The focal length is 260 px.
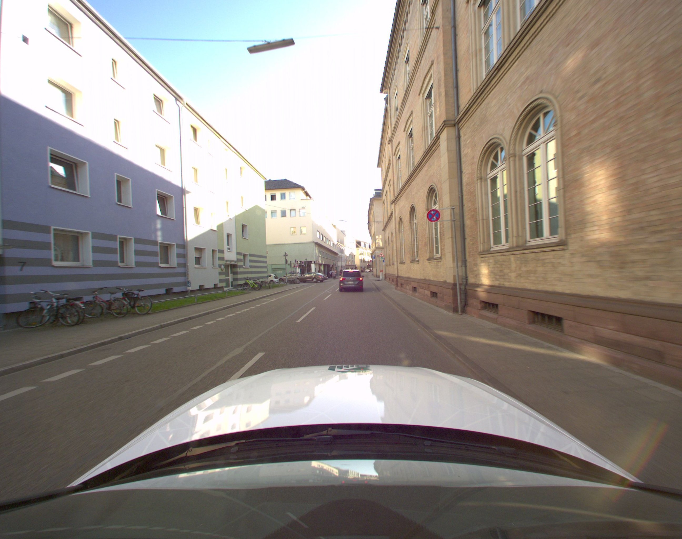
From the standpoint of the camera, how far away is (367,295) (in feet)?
51.5

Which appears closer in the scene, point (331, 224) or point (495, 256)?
point (495, 256)

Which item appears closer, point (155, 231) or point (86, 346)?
point (86, 346)

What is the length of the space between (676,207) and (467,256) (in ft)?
16.4

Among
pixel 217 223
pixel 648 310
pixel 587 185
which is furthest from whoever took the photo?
pixel 217 223

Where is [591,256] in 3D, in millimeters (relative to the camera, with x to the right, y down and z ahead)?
(3711, -168, 3851)

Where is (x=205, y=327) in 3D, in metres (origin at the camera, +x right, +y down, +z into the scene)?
(-4.19, 1.75, 7.64)

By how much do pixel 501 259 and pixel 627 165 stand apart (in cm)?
304

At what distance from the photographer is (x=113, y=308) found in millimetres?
9696

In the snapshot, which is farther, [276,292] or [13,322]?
[276,292]

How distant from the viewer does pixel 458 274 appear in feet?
26.6

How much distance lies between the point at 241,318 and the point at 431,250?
7.75 metres

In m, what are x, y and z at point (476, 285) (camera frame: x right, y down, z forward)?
(3.75, 0.48, 7.33)

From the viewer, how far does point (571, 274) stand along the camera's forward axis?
13.9 feet

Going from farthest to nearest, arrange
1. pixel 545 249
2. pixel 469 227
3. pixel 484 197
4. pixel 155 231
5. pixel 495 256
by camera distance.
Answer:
pixel 155 231
pixel 469 227
pixel 484 197
pixel 495 256
pixel 545 249

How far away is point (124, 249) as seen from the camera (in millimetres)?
11973

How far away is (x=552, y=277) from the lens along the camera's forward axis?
4.62 meters

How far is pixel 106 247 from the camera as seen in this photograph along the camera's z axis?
1076 cm

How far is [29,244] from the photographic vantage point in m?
8.25

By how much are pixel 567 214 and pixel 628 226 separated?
3.19ft

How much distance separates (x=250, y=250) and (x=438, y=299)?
2030 cm

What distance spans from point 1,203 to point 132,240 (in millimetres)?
4409

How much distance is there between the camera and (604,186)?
3.60 metres
